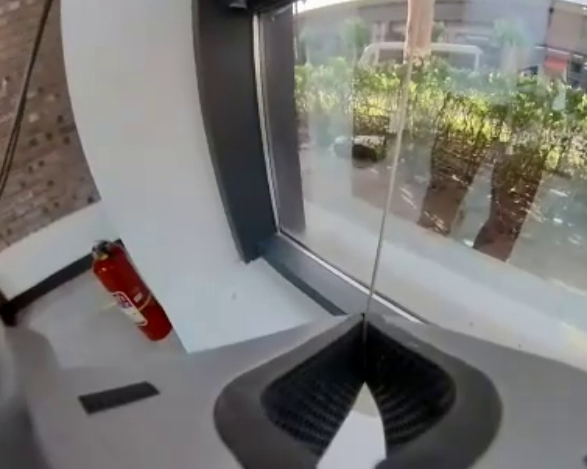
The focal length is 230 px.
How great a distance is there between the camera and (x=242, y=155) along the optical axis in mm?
539

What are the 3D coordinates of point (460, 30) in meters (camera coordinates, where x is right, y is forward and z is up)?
(0.184, 0.170, 0.246)

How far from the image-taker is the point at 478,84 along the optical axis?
0.621 feet

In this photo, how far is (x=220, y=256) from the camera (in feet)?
2.196

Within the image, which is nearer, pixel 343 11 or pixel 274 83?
pixel 343 11

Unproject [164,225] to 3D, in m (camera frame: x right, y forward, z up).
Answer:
(-0.289, 0.530, 0.015)

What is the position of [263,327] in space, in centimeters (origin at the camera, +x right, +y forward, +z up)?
(-7.4, 56.5, -21.8)

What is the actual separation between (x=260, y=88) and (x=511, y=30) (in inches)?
18.52

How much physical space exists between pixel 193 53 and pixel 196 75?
4.3 cm

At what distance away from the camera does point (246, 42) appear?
400 millimetres

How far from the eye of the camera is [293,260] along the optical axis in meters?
0.619

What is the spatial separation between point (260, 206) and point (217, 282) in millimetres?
255

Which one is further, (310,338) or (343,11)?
(343,11)

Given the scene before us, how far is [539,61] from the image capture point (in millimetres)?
120

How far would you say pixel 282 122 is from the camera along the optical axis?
0.501 metres

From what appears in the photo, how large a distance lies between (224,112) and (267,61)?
14.1cm

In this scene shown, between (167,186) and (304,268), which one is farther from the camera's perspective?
(304,268)

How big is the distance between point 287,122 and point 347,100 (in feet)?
0.559

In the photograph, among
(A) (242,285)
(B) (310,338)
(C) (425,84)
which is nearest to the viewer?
(B) (310,338)

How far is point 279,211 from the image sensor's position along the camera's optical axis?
66.6 cm

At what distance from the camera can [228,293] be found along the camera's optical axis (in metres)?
0.664

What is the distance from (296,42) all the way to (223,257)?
554mm

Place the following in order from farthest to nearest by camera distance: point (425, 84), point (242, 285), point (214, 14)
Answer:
point (242, 285)
point (214, 14)
point (425, 84)
